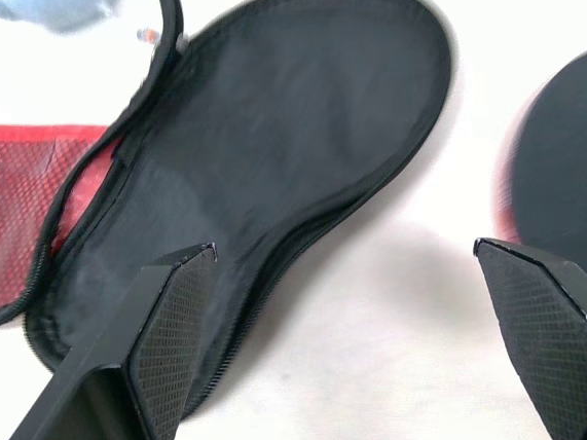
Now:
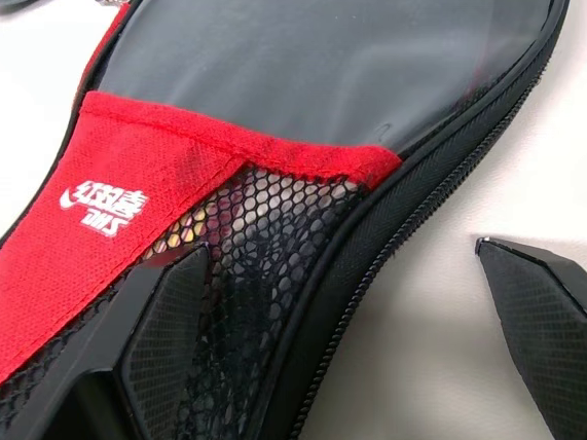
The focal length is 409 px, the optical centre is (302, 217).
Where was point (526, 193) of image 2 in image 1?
[412, 232]
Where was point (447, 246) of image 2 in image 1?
[362, 258]
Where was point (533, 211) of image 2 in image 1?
[414, 243]
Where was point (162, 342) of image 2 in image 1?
on the gripper
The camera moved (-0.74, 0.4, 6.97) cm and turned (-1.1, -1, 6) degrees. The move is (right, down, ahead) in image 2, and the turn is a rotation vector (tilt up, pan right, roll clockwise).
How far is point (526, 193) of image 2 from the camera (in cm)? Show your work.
Match in image 1: (412, 232)
Lens distortion: small
Without the rotation = (412, 232) rotated by (1.1, 1, -6) degrees = (420, 212)
Parallax in x = 420 - 526 = -106 px
Pixels from centre = 420 - 302 = 118 px
Depth = (focal length * move right - pixels from centre * move ahead) / parallax = (409 * (-0.74) - 118 * 6.97) / (-106) = (-302.66 - 822.46) / (-106) = -1125.12 / (-106) = 10.6 cm
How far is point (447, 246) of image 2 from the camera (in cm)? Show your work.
Match in image 1: (362, 258)
Lens distortion: small
Without the rotation = (362, 258) rotated by (1.1, 1, -6) degrees = (373, 243)
Parallax in x = 373 - 447 = -74 px
Pixels from centre = 373 - 302 = 71 px
Depth = (focal length * move right - pixels from centre * move ahead) / parallax = (409 * (-0.74) - 71 * 6.97) / (-74) = (-302.66 - 494.87) / (-74) = -797.53 / (-74) = 10.8 cm
